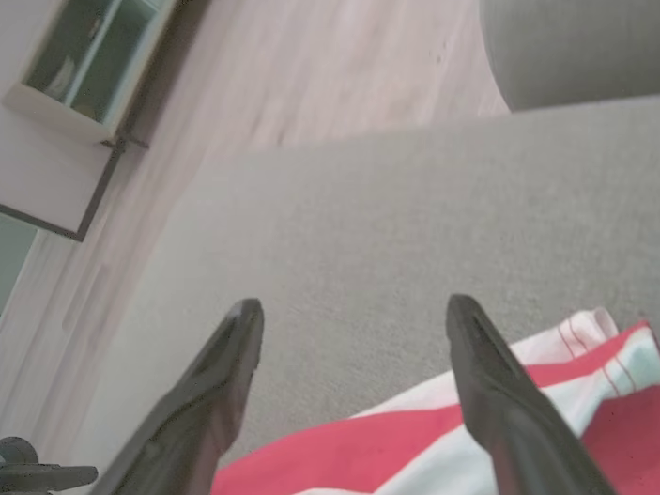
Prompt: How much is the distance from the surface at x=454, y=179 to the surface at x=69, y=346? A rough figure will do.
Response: A string stretched from the surface at x=454, y=179 to the surface at x=69, y=346 would measure 196 cm.

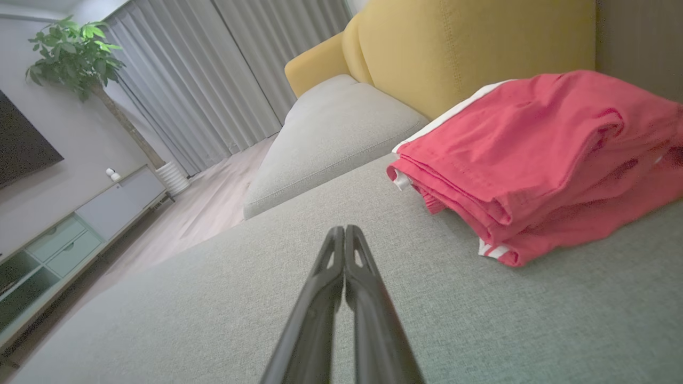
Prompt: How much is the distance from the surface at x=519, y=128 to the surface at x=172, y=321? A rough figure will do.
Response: A string stretched from the surface at x=519, y=128 to the surface at x=172, y=321 would measure 40 cm.

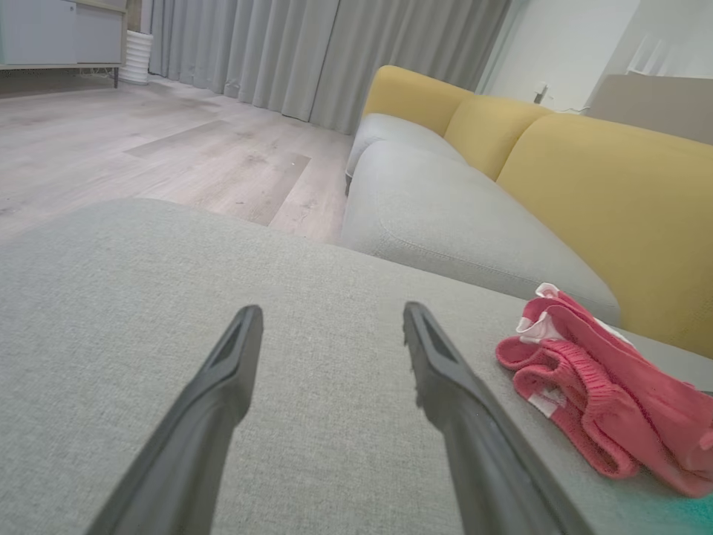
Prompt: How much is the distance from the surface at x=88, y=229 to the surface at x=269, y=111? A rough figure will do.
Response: A string stretched from the surface at x=88, y=229 to the surface at x=269, y=111 would measure 361 cm.

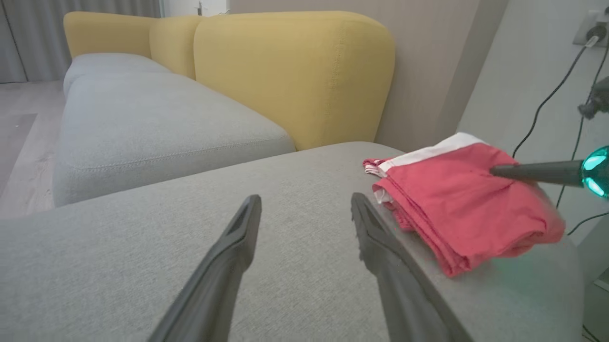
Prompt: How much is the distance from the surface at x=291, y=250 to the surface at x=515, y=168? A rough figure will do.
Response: A string stretched from the surface at x=291, y=250 to the surface at x=515, y=168 would measure 26 cm.

